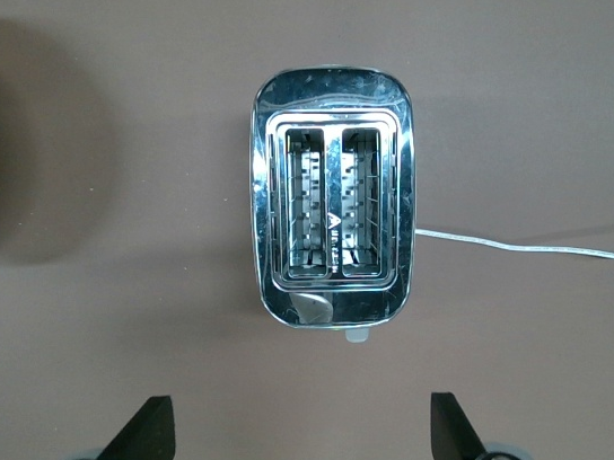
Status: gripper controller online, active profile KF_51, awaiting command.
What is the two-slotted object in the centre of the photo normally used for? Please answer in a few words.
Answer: Toasting slices of bread
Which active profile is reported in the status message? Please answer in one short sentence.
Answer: The active profile is KF_51.
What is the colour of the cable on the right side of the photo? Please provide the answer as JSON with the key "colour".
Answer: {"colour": "white"}
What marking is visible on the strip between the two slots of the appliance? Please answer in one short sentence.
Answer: There is white lettering with a triangular symbol at one end.
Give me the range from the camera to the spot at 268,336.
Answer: The spot at 268,336 sits about 24.1 inches away.
